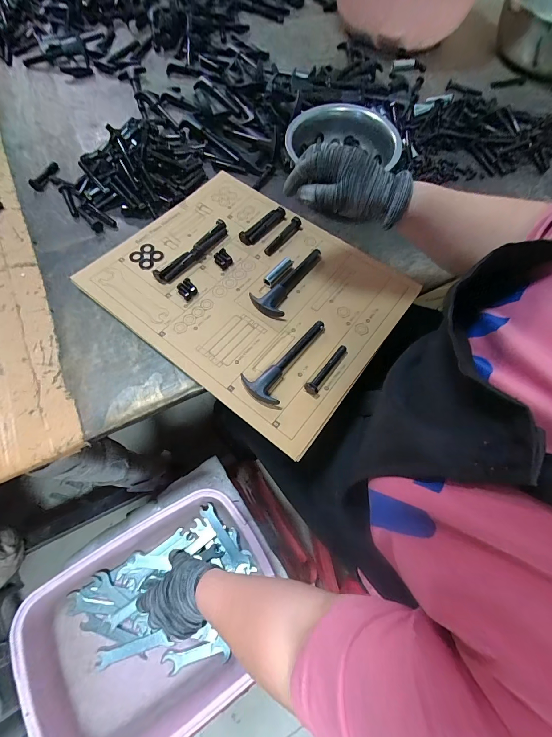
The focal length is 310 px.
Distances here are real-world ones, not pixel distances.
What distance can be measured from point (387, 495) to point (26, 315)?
0.483 metres

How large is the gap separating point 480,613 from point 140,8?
1294 millimetres

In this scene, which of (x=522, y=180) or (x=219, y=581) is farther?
(x=522, y=180)

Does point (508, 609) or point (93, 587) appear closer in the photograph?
point (508, 609)

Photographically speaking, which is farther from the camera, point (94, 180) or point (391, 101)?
point (391, 101)

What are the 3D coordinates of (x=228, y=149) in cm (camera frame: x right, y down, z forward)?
(-8.8, -40.3, 57.0)

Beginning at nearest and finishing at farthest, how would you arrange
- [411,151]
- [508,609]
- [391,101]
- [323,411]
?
[508,609] → [323,411] → [411,151] → [391,101]

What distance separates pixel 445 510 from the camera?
16.6cm

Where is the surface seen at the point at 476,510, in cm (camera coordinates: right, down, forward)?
(10.0, 7.1, 15.4)

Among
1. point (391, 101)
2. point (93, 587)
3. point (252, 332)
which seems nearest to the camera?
point (252, 332)

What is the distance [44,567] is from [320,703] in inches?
44.11

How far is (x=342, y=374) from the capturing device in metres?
0.379

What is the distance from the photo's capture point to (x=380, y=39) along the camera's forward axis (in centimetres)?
67.9

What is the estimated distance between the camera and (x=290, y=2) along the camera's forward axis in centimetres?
85.1

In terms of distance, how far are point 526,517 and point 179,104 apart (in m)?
0.822

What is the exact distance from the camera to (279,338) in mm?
399

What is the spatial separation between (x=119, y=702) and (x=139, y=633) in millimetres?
76

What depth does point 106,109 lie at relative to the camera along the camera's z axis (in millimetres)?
594

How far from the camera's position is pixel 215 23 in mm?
748

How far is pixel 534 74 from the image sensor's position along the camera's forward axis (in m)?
0.709

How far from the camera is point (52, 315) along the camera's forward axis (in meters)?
0.413

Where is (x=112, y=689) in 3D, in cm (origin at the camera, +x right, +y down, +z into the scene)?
(-22.3, 43.7, 42.2)

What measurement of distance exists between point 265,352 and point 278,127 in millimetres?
465
